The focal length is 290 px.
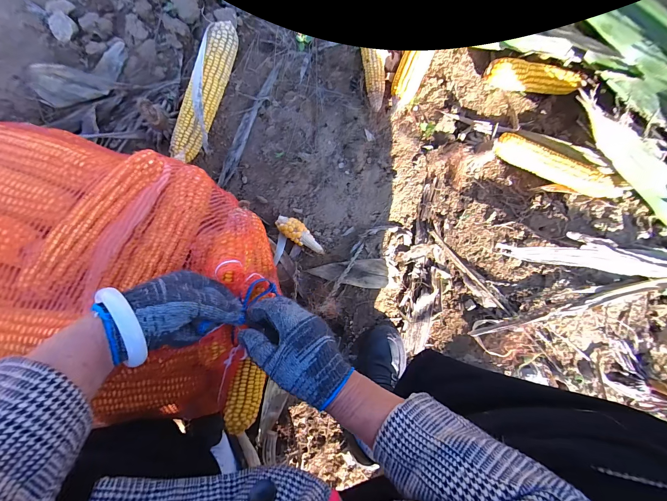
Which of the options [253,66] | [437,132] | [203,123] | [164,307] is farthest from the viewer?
[437,132]

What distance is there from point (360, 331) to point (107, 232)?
1.445 ft

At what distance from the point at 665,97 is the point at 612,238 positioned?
0.813ft

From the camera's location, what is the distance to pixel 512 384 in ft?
1.155

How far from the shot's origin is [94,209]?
32.5 centimetres

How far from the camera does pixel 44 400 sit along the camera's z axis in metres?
0.199

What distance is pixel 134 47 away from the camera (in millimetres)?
495

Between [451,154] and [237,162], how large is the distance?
1.357ft

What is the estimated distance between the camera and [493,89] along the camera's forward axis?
0.591 m

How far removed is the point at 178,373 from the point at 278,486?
0.638ft

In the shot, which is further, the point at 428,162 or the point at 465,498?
the point at 428,162

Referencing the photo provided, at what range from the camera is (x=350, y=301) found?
0.574m

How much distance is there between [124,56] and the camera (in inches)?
19.47

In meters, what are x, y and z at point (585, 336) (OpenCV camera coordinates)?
(0.548, 0.188, 0.623)

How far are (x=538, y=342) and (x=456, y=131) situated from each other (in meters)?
0.456

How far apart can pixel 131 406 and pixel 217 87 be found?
0.496 meters

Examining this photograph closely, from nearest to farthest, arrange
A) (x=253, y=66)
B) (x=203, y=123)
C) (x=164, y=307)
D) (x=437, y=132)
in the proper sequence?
(x=164, y=307), (x=203, y=123), (x=253, y=66), (x=437, y=132)

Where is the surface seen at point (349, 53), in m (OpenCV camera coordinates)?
(0.030, -0.381, 0.553)

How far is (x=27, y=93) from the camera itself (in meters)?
0.477

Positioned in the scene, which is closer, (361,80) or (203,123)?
(203,123)

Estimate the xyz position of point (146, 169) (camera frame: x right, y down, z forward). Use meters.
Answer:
(-0.226, -0.097, 0.345)

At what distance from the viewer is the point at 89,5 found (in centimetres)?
48.5
